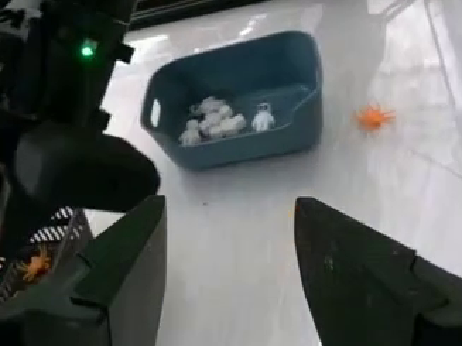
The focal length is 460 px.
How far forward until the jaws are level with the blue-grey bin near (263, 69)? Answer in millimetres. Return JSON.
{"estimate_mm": 334}
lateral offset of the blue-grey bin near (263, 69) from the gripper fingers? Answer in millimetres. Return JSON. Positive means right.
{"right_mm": 58}
